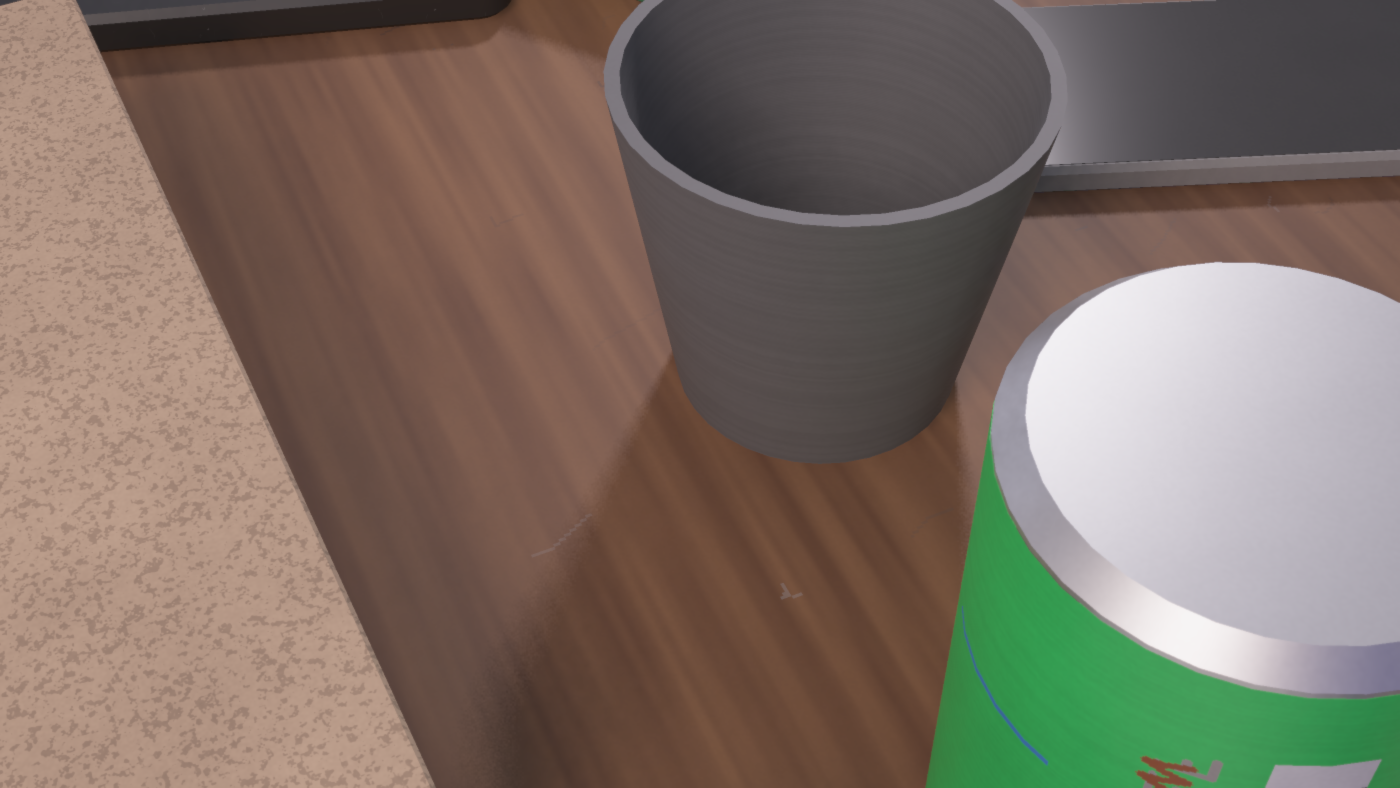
Input: Find the distance between the surface at (110, 84) and the camera. (in mm)
Output: roughly 373 millimetres
Input: How much distance separates the camera from the cup located at (829, 138)? (in mm)
Output: roughly 388 millimetres
Input: Is the surface at (1017, 45) nearer the camera than the surface at (345, 260) is? Answer yes or no.
Output: yes
Input: Quick check: how far is the surface at (345, 260) from the cup located at (829, 138)? (in mm)
Output: roughly 117 millimetres
Input: how far away is the surface at (167, 185) from the camera in this shot
(in mm)
Output: roughly 432 millimetres
Input: At what distance from the camera does the surface at (1, 679) appear? (in mm)
Output: roughly 271 millimetres
